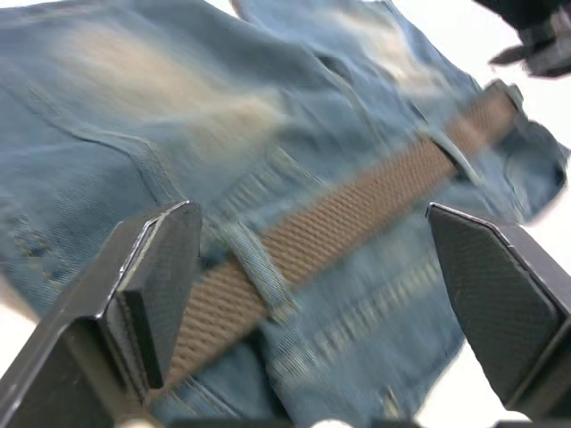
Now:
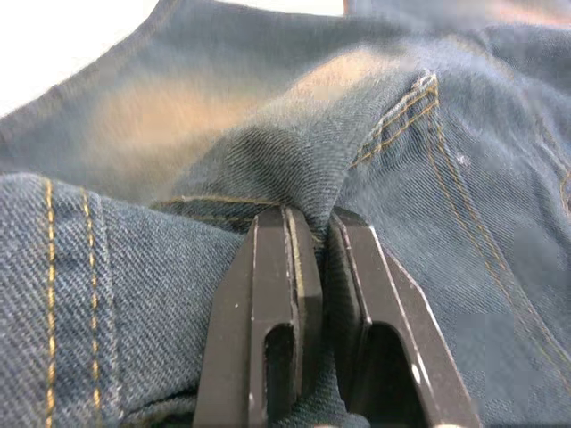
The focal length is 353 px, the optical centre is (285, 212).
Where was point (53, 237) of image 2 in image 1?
out of view
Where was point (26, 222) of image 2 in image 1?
out of view
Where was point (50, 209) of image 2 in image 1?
out of view
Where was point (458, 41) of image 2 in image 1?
out of view
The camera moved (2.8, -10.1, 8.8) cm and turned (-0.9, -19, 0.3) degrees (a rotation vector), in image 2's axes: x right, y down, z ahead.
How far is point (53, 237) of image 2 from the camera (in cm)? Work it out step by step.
In image 1: out of view, so can't triangulate
Depth ~ 6.8 cm
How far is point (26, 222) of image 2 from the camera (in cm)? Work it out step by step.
In image 1: out of view, so can't triangulate
Depth ~ 6.5 cm
